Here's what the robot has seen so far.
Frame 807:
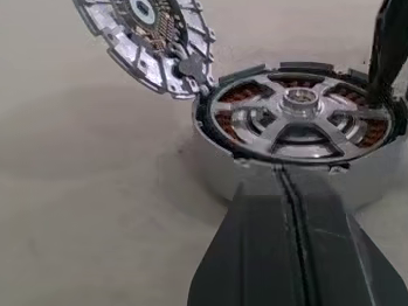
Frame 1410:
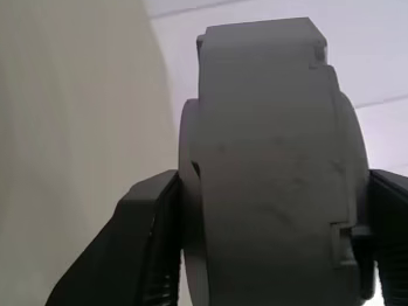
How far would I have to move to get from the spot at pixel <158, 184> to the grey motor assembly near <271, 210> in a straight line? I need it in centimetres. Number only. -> 2.4
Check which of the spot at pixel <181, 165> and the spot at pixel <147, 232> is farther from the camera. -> spot at pixel <181, 165>
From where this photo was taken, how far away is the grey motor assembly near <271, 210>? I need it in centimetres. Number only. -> 8.3
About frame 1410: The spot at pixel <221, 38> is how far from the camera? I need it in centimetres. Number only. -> 11.0
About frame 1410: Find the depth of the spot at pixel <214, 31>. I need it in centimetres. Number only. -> 11.4
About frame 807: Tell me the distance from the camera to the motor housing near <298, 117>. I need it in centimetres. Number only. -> 18.9
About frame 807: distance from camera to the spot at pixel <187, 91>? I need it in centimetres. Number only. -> 19.8
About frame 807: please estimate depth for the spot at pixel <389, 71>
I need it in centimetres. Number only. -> 20.0
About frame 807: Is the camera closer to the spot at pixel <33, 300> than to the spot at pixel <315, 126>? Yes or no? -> Yes.
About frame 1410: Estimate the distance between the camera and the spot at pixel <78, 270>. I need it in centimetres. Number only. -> 7.1
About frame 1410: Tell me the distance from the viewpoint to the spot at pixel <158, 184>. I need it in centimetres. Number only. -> 9.3
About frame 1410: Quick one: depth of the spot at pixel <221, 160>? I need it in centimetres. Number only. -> 8.6
